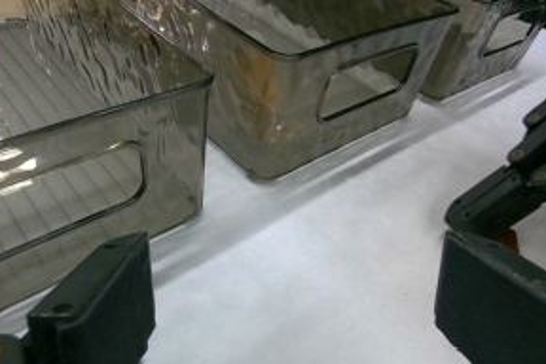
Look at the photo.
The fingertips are 71 mm off the tabletop.
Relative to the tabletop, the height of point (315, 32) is 16 mm.
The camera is 158 mm above the tabletop.
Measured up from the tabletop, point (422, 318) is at 0 mm.
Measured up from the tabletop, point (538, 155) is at 50 mm.
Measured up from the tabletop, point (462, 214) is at 15 mm.
